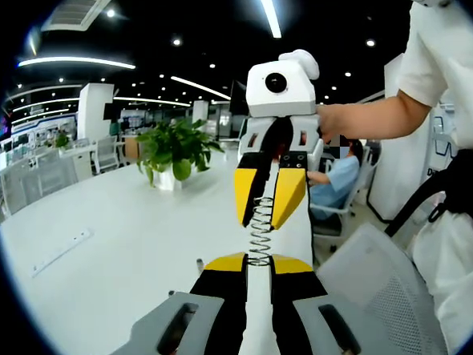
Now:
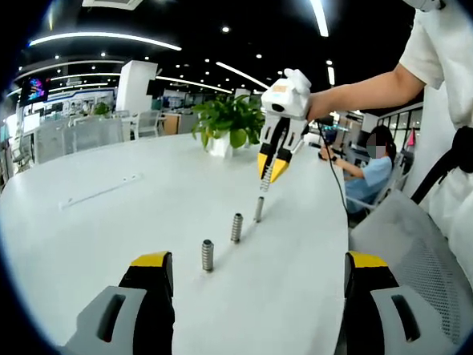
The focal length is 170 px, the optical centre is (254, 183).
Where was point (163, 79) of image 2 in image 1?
[122, 99]
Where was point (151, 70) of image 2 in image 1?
[108, 91]
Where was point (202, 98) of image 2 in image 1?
[162, 115]
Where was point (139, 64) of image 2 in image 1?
[96, 87]
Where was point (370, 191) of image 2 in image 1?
[339, 196]
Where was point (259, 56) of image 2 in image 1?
[212, 66]
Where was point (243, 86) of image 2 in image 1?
[200, 97]
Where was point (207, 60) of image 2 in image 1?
[161, 76]
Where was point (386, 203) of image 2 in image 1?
[358, 237]
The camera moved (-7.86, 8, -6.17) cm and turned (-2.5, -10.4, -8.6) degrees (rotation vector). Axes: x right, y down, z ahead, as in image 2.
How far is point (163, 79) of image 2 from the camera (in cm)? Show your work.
In image 1: (122, 99)
Lens distortion: too large to triangulate
Depth by eye ≈ 479.6 cm
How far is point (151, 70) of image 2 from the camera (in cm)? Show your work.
In image 1: (108, 91)
Lens distortion: too large to triangulate
Depth by eye ≈ 405.7 cm
